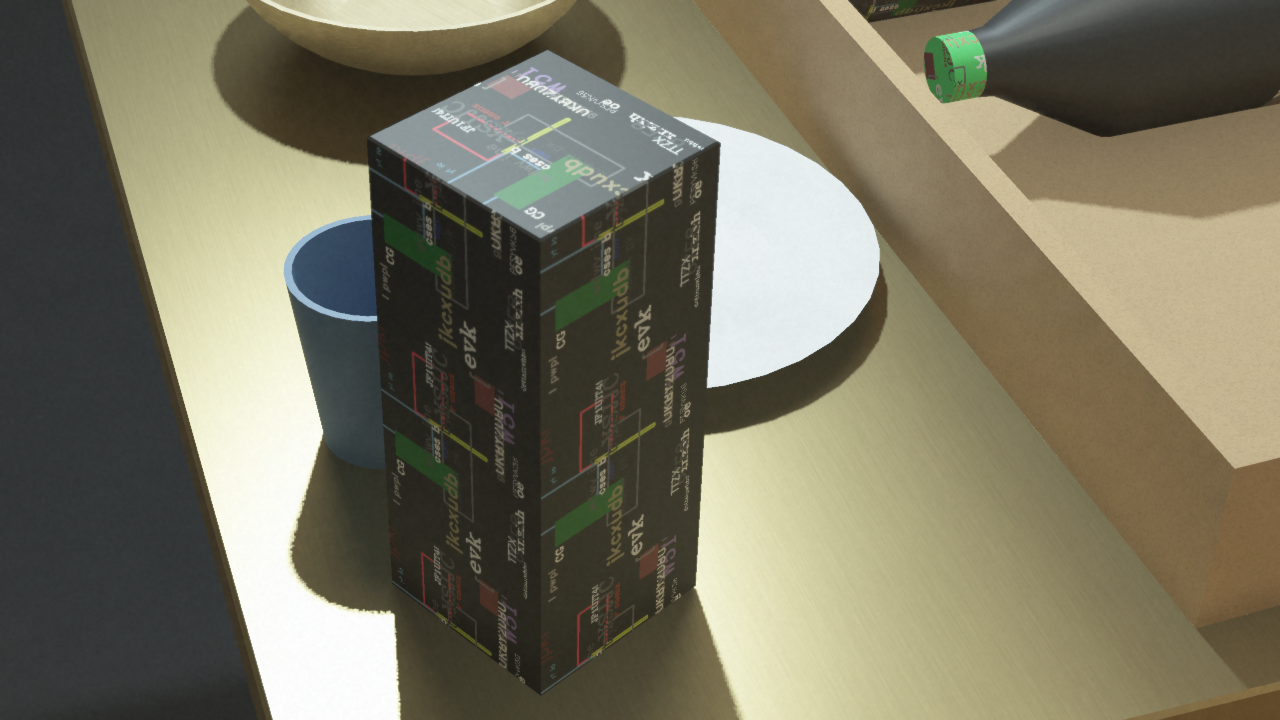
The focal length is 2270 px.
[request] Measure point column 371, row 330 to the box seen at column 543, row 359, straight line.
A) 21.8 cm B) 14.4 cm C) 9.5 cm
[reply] B
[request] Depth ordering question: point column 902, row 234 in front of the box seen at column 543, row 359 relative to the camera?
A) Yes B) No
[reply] B
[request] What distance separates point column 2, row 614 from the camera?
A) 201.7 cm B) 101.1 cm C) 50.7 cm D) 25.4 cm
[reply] A
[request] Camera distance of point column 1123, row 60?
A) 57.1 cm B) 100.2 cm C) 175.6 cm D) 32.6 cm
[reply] B
